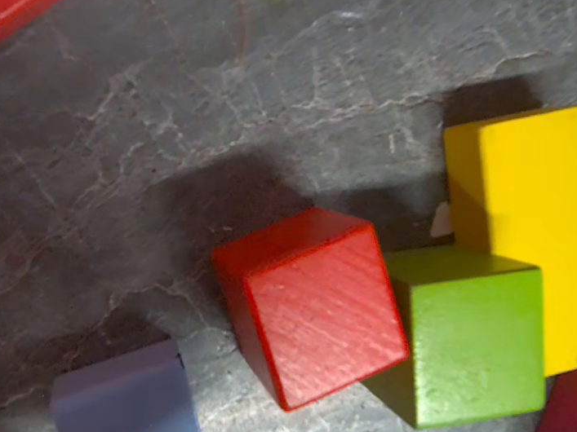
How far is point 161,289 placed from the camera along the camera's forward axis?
13.2 centimetres

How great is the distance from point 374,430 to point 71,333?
3.30 inches

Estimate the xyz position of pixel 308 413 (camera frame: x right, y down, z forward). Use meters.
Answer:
(0.004, 0.048, 0.148)

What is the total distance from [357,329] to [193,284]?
0.04 meters

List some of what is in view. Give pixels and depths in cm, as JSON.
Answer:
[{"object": "red cube", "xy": [315, 307], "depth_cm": 11.4}]

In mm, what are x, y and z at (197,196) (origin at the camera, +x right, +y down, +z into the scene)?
(-23, -4, 132)

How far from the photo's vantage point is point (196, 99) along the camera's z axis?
0.13 meters

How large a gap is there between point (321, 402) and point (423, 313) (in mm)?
43

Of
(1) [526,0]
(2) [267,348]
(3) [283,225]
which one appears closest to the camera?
(2) [267,348]

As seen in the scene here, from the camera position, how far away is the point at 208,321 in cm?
13.7

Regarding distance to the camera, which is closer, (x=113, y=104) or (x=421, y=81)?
(x=113, y=104)

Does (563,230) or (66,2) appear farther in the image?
(563,230)

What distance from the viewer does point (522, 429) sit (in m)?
0.17

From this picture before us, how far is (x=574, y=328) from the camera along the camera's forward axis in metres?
0.15

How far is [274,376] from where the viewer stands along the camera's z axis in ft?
0.37

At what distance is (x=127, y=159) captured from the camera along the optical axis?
125mm

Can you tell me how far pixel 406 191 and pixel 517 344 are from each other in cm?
4.2

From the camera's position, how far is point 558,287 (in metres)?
0.15
